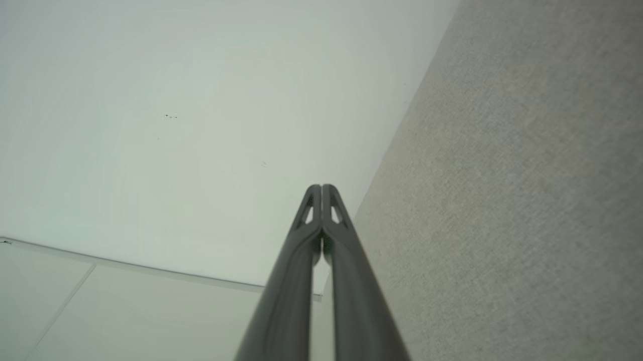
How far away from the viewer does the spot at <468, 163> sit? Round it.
21 cm
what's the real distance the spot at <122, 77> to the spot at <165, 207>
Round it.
43 cm
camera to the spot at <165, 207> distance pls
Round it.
83 cm
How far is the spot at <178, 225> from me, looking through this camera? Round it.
88 cm
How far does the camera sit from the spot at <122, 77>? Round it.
58 cm
